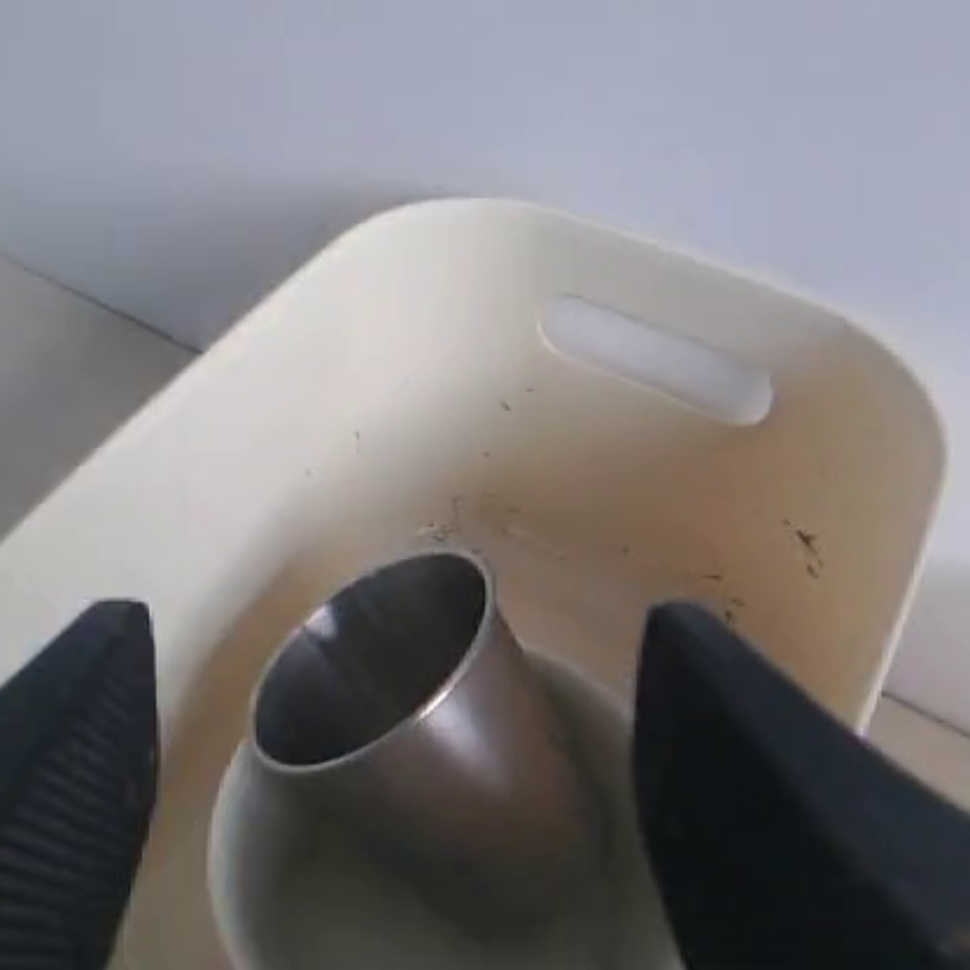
Q1. According to the camera on the gripper, do we move up or down to point at the cup?
A1. down

Q2. How far forward must the end effector still travel before its fingertips draw even with the cup, in m?
A2. approx. 0.121 metres

Q3. Sideways move to line up with the cup, please. Answer in m.
A3. right by 0.021 metres

